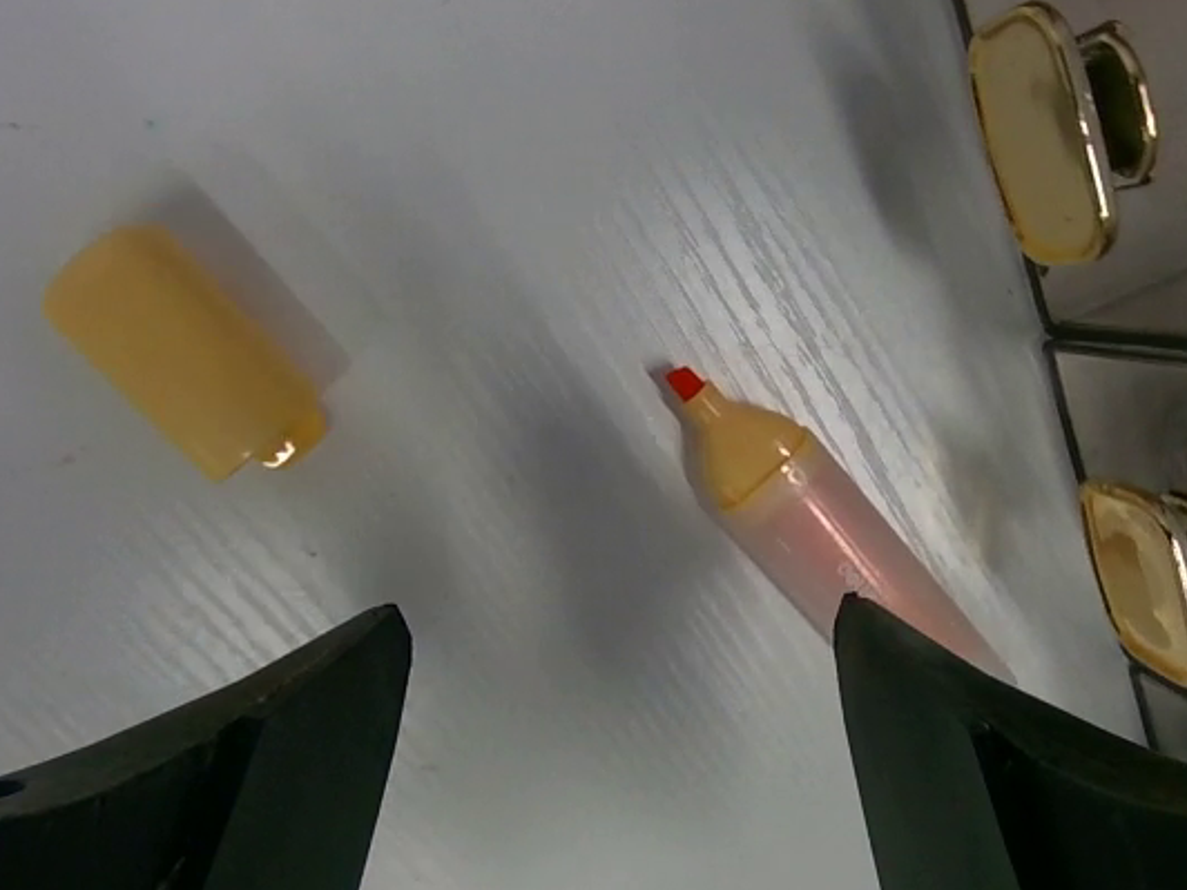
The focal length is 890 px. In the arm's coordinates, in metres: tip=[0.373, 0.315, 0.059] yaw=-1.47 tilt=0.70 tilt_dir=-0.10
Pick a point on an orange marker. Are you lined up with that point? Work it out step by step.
Orange marker: at (788, 502)
Spot straight below the gripper: (601, 574)
Offset right in the image ≈ 0.033 m
Offset up in the image ≈ 0.016 m
Image right, in the arm's axes = (cos(yaw), sin(yaw)) = (cos(-1.47), sin(-1.47)) = (0.101, -0.995)
Image up, in the arm's axes = (-sin(yaw), cos(yaw)) = (0.995, 0.101)
Move = offset right × image right + offset up × image up = 0.033 × (0.101, -0.995) + 0.016 × (0.995, 0.101) = (0.019, -0.031) m
Target = tip + move = (0.373, 0.315) + (0.019, -0.031) = (0.392, 0.284) m
Distance to move = √(0.019² + (-0.031)²) = 0.036 m
Lined up (within 0.02 m)? 0.036 ≥ 0.02, so no
